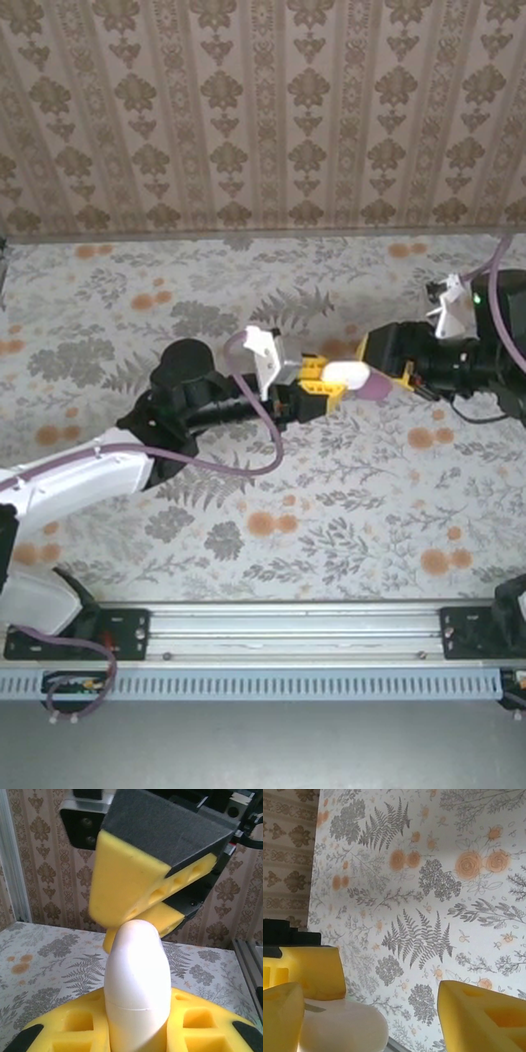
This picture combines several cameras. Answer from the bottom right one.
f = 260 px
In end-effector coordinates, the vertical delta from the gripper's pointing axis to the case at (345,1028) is 1.0 centimetres down.
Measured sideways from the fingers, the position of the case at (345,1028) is 0.9 centimetres left.
